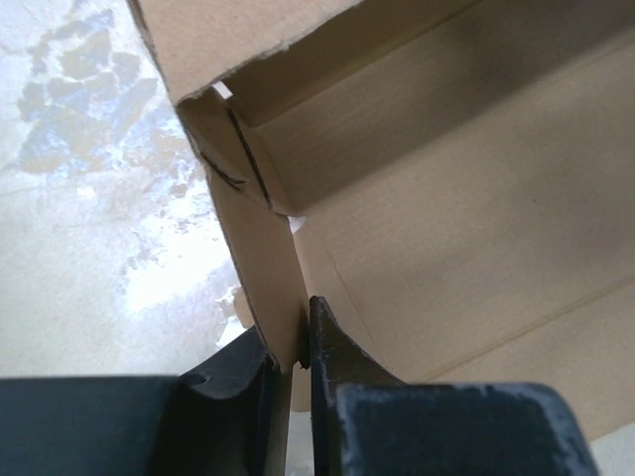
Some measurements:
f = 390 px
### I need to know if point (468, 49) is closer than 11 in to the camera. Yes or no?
yes

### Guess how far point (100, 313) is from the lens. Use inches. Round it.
7

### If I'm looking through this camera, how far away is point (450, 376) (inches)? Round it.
7

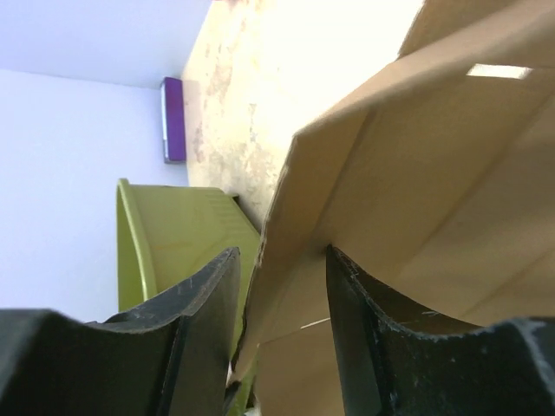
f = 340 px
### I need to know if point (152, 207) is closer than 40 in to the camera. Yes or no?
yes

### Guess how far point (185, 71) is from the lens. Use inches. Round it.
29

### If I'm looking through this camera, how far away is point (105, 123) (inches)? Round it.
29

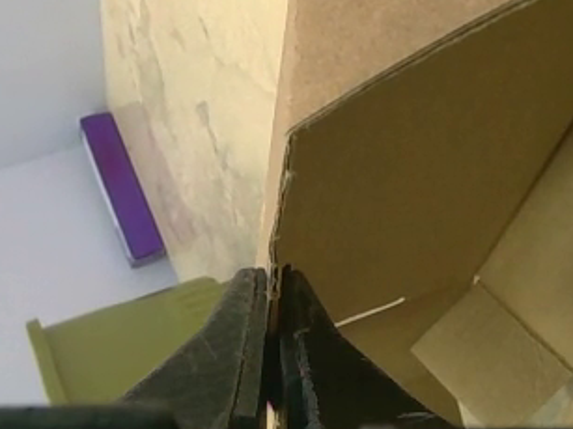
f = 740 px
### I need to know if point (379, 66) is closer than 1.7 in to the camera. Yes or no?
no

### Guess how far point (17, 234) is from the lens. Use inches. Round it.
35

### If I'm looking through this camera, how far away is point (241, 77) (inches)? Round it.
18

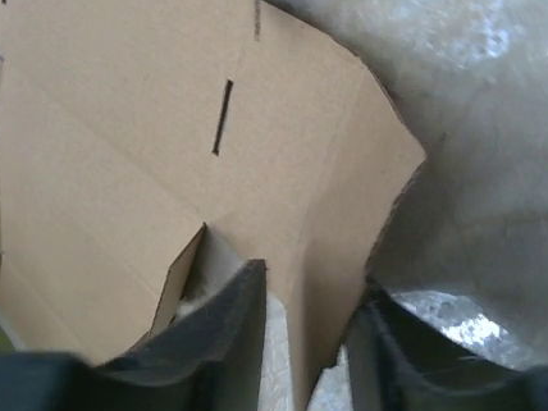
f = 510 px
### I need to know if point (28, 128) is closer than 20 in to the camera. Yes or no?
yes

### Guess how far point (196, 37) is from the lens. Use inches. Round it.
7

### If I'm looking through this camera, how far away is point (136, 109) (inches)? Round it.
9

